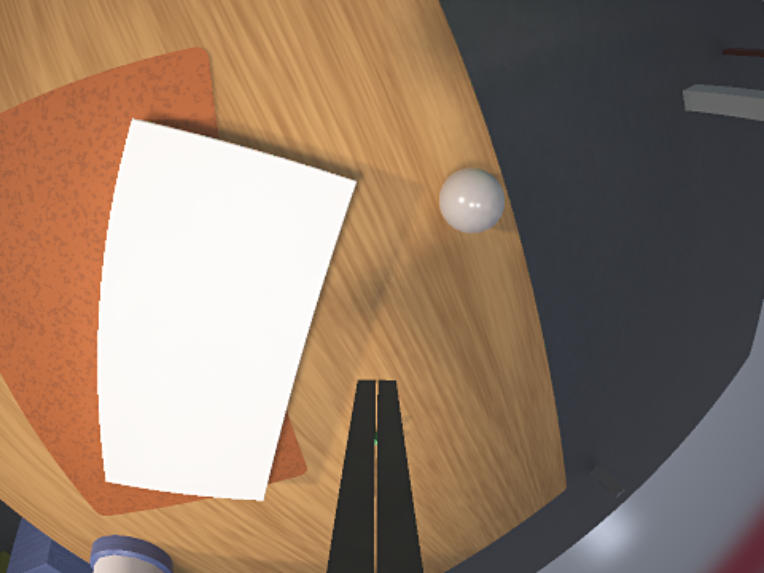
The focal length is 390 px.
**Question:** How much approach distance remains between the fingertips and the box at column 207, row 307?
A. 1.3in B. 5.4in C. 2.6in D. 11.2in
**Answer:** C

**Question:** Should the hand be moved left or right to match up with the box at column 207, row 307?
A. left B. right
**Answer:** A

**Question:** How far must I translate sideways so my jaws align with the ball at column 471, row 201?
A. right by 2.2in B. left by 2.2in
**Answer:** A

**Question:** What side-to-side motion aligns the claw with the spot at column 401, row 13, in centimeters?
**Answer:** Right by 1.5cm

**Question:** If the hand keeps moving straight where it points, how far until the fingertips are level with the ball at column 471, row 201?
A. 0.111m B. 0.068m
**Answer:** A

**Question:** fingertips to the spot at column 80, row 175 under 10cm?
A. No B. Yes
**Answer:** A

